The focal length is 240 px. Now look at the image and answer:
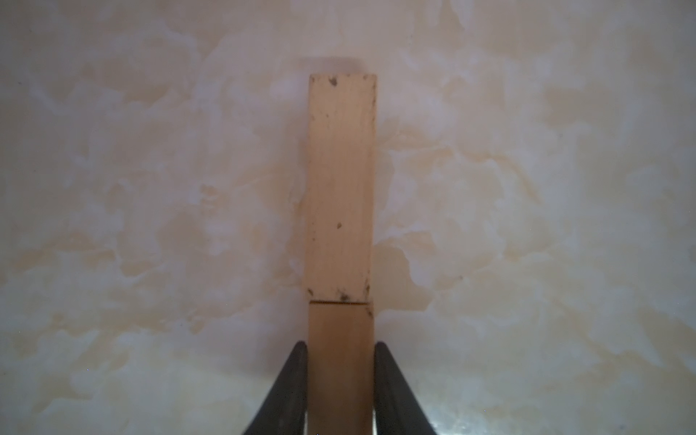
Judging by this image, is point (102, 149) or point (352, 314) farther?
point (102, 149)

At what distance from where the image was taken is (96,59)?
105mm

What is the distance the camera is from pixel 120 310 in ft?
0.344

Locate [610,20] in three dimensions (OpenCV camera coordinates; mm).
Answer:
(105, -72, 95)

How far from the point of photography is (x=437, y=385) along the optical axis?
98 millimetres

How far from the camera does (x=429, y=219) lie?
9.8cm

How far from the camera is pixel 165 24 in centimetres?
10.4

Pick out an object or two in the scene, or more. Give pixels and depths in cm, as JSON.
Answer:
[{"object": "plain wooden block", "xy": [341, 358], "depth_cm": 8.0}]

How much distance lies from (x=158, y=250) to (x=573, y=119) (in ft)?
0.579

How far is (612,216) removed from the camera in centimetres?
9.5

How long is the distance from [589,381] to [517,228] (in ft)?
0.205

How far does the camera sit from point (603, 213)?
0.095 metres

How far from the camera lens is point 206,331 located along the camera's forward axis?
0.338 feet

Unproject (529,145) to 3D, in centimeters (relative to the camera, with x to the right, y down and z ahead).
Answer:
(7.5, -2.6, 9.6)

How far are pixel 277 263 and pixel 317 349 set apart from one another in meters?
0.036

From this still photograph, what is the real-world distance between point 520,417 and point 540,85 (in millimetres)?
124

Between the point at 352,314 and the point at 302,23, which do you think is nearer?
the point at 352,314
